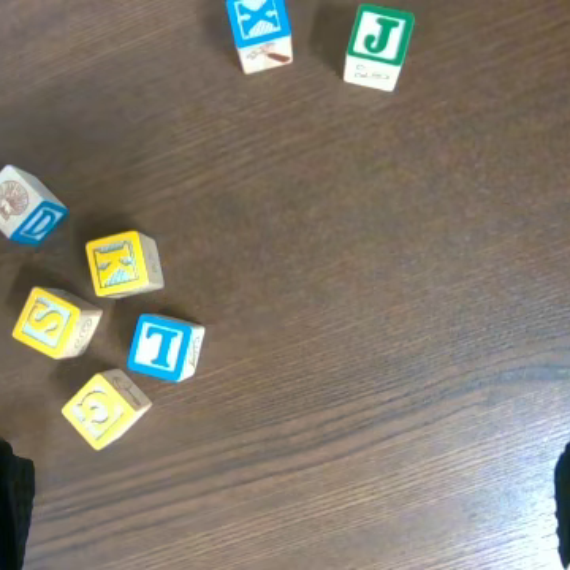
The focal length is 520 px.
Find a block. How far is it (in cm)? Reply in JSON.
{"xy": [16, 203], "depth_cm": 28.5}
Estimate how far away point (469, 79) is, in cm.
29.7
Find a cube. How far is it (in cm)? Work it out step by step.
Location: (108, 404)
Opposite edges: (83, 386), (127, 429)
Size in pixels = √((127 − 83)² + (429 − 386)²) = 62 px
Real size ≈ 3.3 cm
Distance from the camera = focal length × real size ÷ size in pixels = 520 × 3.3 ÷ 62 = 27.7 cm
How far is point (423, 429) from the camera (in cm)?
28.7
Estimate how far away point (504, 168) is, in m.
0.292
